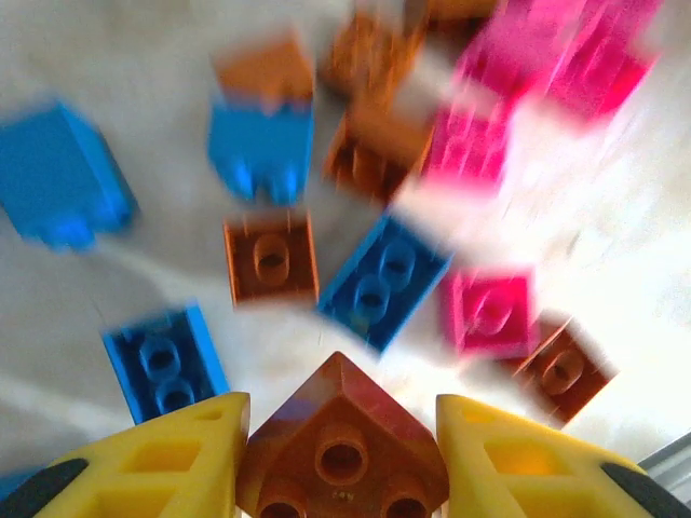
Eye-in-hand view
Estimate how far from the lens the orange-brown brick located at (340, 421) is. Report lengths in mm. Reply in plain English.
The depth is 75 mm.

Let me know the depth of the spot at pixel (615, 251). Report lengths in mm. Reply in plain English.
Depth: 196 mm.

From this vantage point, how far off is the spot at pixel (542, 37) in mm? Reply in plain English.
Roughly 160 mm.

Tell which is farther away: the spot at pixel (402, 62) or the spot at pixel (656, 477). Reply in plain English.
The spot at pixel (656, 477) sits farther back.

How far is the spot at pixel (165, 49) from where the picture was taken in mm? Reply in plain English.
About 176 mm from the camera.

